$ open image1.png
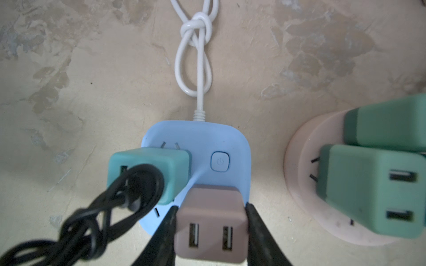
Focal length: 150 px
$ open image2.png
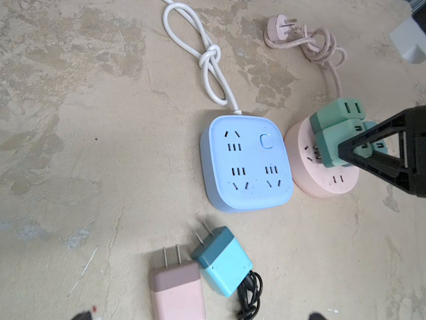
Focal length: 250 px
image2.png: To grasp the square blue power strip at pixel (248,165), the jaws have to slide right.
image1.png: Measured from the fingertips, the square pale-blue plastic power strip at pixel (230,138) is 2 in away.
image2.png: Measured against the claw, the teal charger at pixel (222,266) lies right.
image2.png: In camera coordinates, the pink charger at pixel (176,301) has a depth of 8 in.
